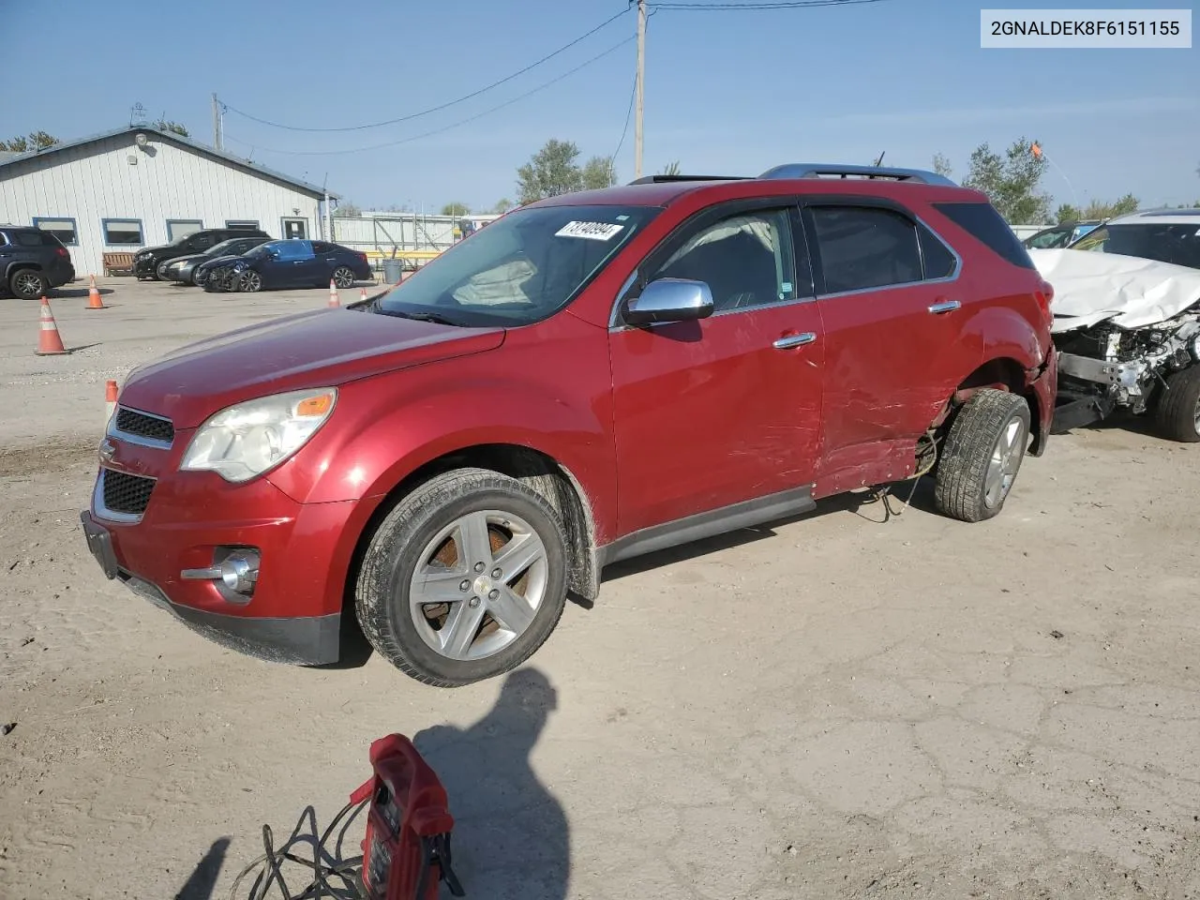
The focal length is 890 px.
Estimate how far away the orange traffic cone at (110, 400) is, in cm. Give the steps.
Edges: (110, 378), (110, 419)
Physical span ≈ 27.1 cm
Span in the image = 419 - 378 = 41 px
Distance from the camera = focal length × physical span / span in the image = 890 × 27.1 / 41 = 588.3 cm
